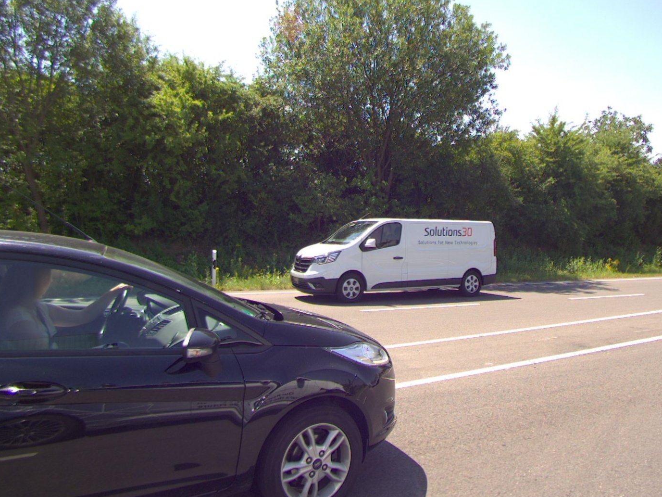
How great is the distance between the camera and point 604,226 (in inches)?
1104

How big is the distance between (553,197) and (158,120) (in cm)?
1968

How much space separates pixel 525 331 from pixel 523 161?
66.8ft

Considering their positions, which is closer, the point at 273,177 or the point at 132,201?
the point at 132,201

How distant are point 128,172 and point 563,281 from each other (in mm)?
16156

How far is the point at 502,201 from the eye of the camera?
918 inches

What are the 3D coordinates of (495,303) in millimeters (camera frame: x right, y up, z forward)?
(3666, -1163, 10363)

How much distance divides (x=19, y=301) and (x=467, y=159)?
1978cm

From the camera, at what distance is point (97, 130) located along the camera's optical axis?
1658 centimetres

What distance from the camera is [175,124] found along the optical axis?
15393 millimetres

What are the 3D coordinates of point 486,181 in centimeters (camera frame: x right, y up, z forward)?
(707, 292, 2109)

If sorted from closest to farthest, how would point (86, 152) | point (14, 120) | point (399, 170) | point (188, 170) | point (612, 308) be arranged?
1. point (612, 308)
2. point (14, 120)
3. point (86, 152)
4. point (188, 170)
5. point (399, 170)

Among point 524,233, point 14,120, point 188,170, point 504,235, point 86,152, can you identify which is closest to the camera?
point 504,235

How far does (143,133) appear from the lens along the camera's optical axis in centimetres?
1514

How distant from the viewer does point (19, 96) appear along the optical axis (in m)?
15.7

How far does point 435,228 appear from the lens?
11.7 m

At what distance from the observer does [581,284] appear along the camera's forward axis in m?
14.8

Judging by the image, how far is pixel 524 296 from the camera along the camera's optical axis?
37.6 feet

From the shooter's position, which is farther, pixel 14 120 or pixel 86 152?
pixel 86 152

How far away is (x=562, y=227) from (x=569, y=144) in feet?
13.7

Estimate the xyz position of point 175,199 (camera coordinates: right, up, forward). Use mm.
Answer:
(-5674, 1729, 17680)

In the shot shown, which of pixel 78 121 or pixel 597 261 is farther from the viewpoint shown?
pixel 597 261

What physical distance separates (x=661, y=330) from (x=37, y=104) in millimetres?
17799
